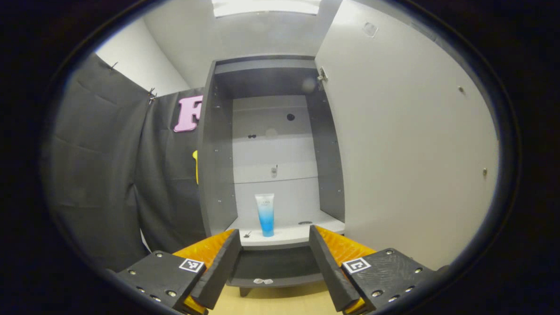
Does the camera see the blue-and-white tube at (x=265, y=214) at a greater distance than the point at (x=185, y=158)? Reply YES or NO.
NO
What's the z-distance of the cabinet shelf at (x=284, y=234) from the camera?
38.1 cm
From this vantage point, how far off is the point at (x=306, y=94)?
69.7 cm
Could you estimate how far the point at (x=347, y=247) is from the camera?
9.1 cm
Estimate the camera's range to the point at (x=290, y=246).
35.4 cm
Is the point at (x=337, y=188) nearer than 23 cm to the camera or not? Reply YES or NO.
NO
